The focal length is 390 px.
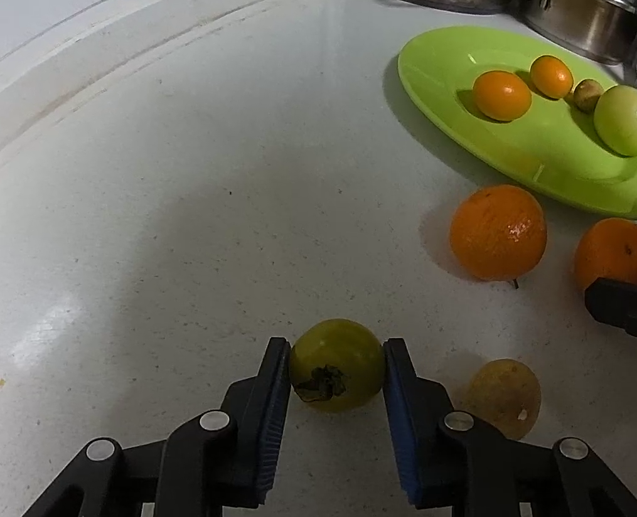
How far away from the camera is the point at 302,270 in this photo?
0.520 ft

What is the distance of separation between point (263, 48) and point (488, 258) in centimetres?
24.6

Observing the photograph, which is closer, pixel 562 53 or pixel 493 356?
pixel 493 356

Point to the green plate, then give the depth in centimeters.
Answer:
[465, 126], 18.9 centimeters

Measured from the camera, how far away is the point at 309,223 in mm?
173

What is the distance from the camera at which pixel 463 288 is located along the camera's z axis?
15.3cm

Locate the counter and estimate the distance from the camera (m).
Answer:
(151, 233), 0.170 m

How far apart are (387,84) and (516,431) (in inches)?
8.82

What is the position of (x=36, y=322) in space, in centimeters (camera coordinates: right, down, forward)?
(-13.2, 3.0, 14.3)

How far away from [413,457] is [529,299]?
11.0cm

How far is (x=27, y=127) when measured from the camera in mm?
231

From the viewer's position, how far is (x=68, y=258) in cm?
16.2

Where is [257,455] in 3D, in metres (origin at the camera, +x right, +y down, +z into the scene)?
(-0.012, 0.039, 0.069)

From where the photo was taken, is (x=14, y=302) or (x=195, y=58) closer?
(x=14, y=302)

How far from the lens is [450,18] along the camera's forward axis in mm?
333

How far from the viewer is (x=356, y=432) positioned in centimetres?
12.2

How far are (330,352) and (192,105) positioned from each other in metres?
0.198

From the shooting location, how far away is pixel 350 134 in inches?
8.22

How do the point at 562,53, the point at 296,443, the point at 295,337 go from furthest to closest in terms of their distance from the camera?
the point at 562,53 → the point at 295,337 → the point at 296,443
